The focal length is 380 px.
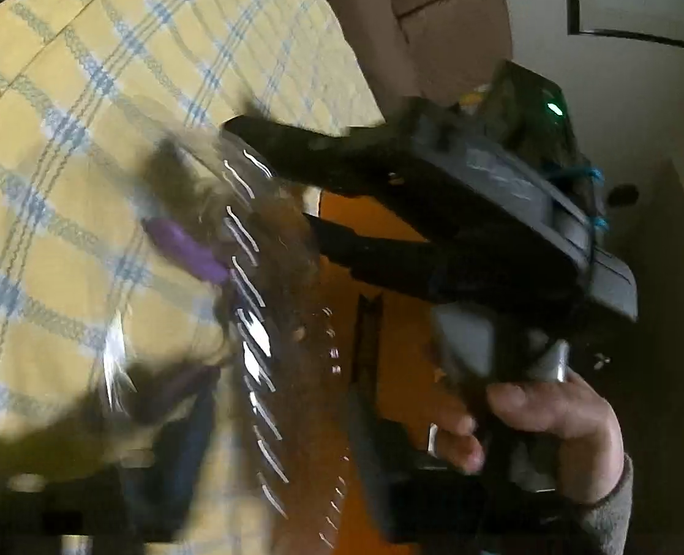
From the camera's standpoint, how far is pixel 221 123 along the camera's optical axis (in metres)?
0.18

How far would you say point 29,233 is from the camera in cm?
8.2

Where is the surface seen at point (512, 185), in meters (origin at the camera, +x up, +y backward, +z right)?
(0.027, -0.103, 0.052)

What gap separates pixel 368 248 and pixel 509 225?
105 millimetres

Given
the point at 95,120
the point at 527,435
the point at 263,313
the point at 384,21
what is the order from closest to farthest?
the point at 95,120 < the point at 527,435 < the point at 263,313 < the point at 384,21

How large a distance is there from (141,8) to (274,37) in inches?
5.54

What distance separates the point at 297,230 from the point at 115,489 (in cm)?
16.3

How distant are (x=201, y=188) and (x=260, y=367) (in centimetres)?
9.9

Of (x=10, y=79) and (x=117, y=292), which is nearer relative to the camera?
(x=10, y=79)

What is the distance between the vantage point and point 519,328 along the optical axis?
14.6 centimetres

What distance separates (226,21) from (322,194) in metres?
0.16

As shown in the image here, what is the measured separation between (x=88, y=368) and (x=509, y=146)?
18.9 cm

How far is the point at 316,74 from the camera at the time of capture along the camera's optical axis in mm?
314

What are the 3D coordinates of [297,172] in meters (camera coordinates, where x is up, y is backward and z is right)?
(0.036, -0.125, -0.015)

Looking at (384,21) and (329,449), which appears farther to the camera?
(384,21)

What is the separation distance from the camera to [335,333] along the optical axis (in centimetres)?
25.5

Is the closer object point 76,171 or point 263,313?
point 76,171

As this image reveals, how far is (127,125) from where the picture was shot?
0.392 feet

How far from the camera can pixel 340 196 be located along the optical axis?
30.0 cm

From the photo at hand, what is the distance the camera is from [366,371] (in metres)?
0.24

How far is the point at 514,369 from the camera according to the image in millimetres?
141

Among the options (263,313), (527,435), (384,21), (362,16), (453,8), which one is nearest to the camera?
(527,435)

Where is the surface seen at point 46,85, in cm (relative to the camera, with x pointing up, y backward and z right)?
(6.6, -8.3, -9.3)
